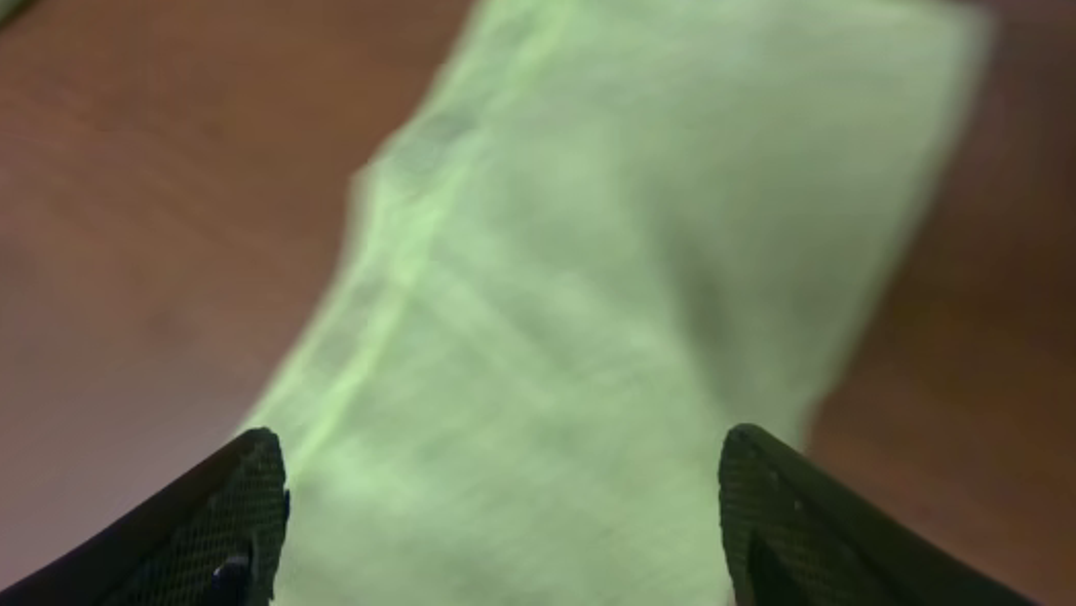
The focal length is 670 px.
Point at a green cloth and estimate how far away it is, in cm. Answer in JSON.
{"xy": [643, 198], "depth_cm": 22.4}
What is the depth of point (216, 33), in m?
0.28
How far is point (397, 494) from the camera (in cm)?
21.9
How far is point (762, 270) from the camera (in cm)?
21.1
